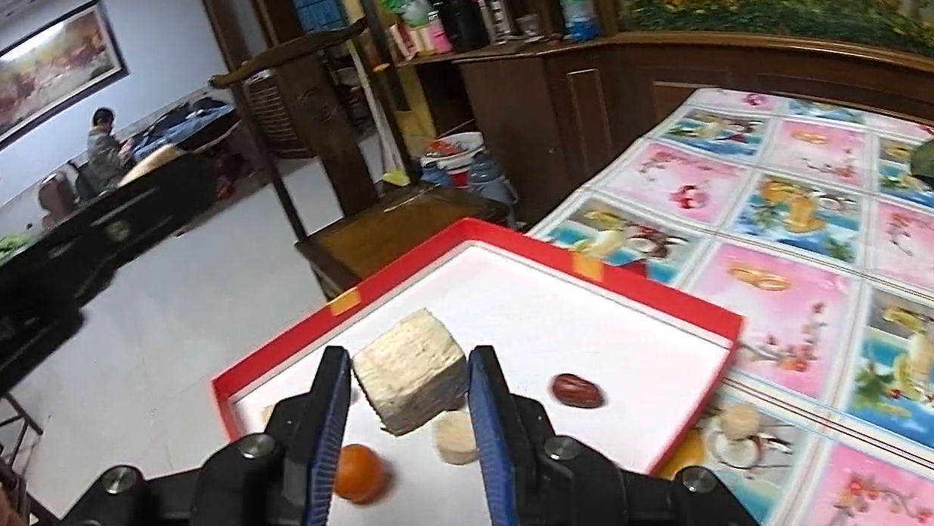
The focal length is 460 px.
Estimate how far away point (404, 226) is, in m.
1.14
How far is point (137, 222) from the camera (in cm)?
10.2
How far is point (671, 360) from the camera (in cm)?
24.0
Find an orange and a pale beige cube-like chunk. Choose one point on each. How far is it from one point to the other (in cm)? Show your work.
Orange: pixel (358, 473), depth ≈ 21.9 cm
Pale beige cube-like chunk: pixel (412, 372), depth ≈ 11.1 cm
Difference across the image ≈ 9.1 cm
Depth difference = 21.9 - 11.1 = 10.8 cm
Straight-line distance = √(difference across the image² + depth difference²) = √(9.1² + 10.8²) = 14.1 cm
